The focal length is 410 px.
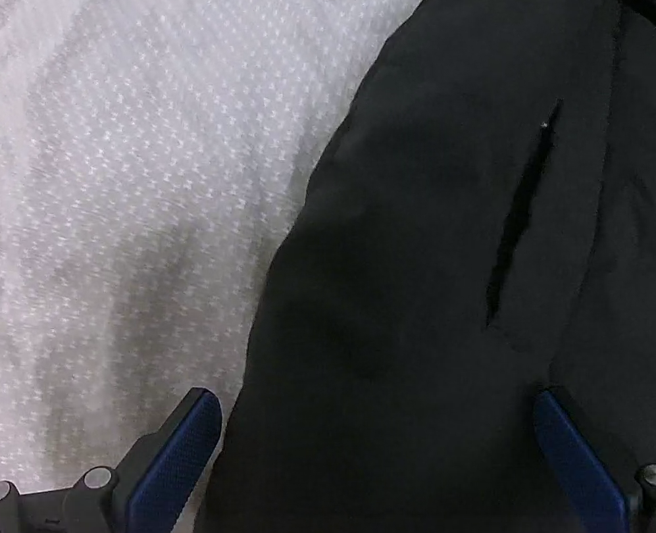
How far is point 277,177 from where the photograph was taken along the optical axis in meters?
0.16

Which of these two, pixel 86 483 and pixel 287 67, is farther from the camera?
pixel 287 67

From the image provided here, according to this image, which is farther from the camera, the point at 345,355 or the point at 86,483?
the point at 345,355

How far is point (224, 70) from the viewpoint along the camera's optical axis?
167mm

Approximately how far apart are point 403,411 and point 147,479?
7.2 centimetres

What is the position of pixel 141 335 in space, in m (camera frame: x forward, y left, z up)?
(0.150, 0.076, -0.027)

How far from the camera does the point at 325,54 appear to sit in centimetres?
17.1

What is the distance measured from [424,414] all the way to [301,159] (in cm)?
11.1

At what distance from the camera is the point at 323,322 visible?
112 mm

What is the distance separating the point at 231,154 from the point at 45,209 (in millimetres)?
90

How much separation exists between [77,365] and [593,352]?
206 millimetres

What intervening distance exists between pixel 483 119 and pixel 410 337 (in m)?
0.07

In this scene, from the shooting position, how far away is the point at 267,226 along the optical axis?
0.531 ft

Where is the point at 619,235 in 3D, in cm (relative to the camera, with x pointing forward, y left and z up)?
(13.7, -12.1, 1.4)

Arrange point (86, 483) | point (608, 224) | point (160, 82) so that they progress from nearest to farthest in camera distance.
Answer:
1. point (86, 483)
2. point (608, 224)
3. point (160, 82)

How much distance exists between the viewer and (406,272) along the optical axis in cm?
10.8

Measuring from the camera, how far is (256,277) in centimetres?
16.0

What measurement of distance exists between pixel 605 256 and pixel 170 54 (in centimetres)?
21.3

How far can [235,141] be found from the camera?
164 mm

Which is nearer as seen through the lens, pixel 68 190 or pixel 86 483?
pixel 86 483

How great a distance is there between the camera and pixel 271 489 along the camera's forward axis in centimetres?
10.6

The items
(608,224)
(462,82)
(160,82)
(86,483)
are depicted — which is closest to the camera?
(86,483)

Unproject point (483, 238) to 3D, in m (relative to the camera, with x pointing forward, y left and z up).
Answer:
(0.113, -0.046, 0.008)
